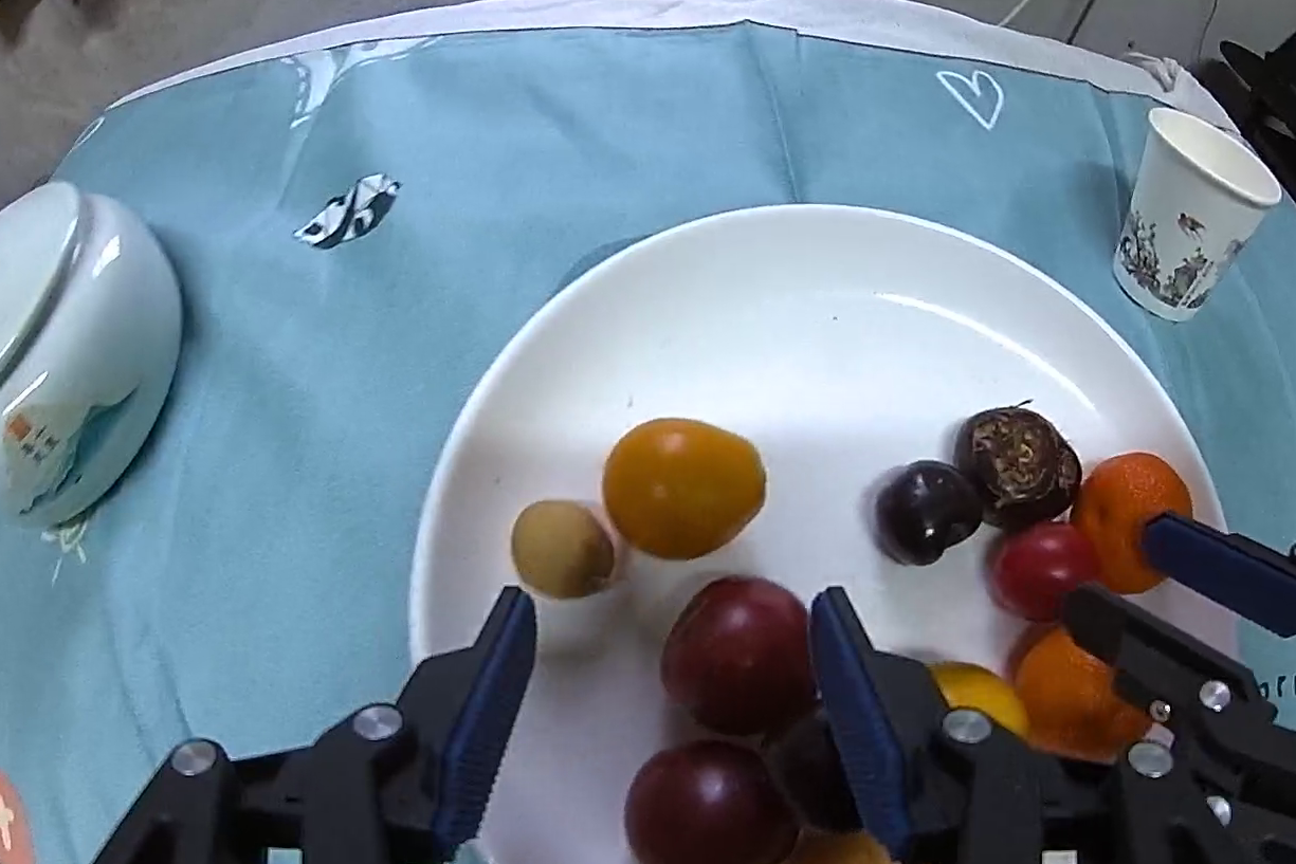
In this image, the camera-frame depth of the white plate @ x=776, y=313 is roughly 8.3 inches.
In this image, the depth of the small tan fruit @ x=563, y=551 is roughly 6.2 inches.
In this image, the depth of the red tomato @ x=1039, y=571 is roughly 6.2 inches.
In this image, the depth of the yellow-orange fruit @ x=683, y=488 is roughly 6.2 inches.
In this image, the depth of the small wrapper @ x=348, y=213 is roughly 9.4 inches.
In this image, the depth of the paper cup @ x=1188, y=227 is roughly 7.8 inches.
